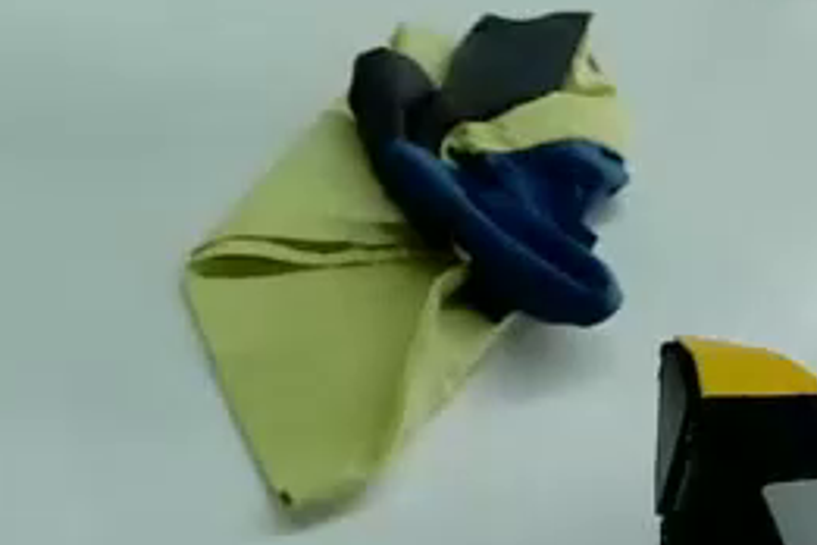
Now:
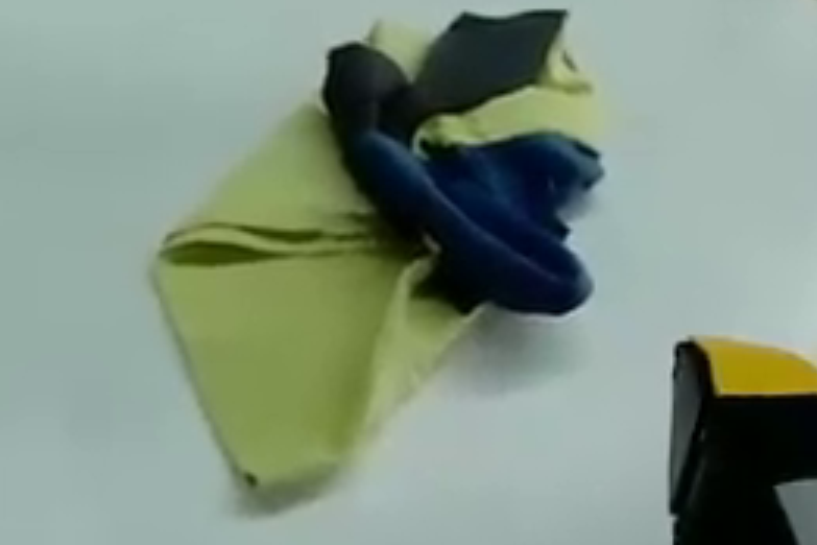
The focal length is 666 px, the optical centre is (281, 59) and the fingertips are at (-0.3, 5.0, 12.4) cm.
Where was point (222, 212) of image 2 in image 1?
[249, 223]
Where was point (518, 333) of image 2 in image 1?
[547, 343]
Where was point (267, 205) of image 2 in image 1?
[295, 215]
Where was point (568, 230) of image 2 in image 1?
[595, 237]
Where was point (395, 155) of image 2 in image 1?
[423, 163]
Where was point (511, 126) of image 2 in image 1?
[538, 133]
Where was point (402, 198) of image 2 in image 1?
[431, 207]
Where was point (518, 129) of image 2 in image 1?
[545, 136]
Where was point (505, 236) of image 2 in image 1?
[534, 245]
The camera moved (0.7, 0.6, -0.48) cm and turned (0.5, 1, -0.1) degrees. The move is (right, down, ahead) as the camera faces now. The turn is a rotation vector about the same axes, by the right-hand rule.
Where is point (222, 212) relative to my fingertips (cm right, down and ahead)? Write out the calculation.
Match in image 1: (249, 223)
Lens distortion: small
Corrected for the turn = (249, 223) rotated by (-0.5, -1, 0.1) degrees = (237, 229)
Shift in y = 229 − 212 = 17 px
Pixels from centre = 229 − 59 = 170 px
Depth = (focal length × move down − pixels from centre × move ahead) / shift = (666 × 0.6 − 170 × (-0.48)) / 17 = (399.6 − (-81.6)) / 17 = 481.2 / 17 = 28.3 cm
Right of the camera ≈ -2.6 cm
Down from the camera ≈ 6.7 cm
From the fingertips = (right, down, depth) − fingertips = (-2.6, 6.7, 28.3) − (-0.3, 5.0, 12.4) = (-2.3, 1.7, 15.9) cm
Between the fingers? no
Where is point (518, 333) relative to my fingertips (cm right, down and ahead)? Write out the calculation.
Match in image 1: (547, 343)
Lens distortion: too large to triangulate
Estimated depth ≈ 26.1 cm
Right of the camera ≈ 10.4 cm
Down from the camera ≈ 12.0 cm
From the fingertips = (right, down, depth) − fingertips = (10.4, 12.0, 26.1) − (-0.3, 5.0, 12.4) = (10.7, 7.0, 13.7) cm
Between the fingers? no
